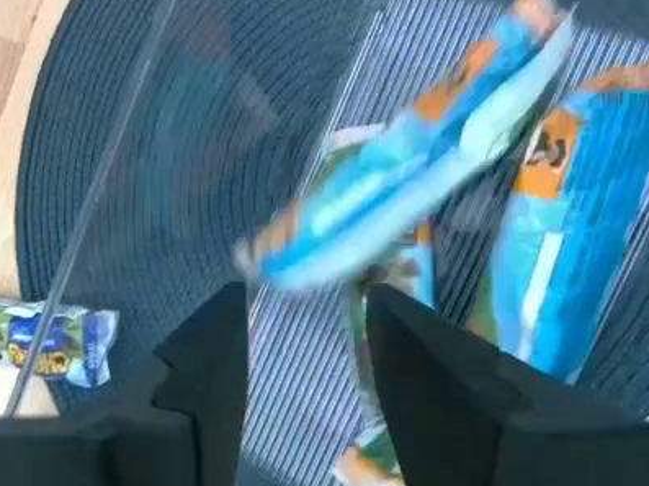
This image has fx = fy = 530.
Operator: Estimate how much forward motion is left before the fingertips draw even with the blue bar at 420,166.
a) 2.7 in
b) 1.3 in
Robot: a
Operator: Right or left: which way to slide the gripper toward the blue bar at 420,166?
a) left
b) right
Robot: b
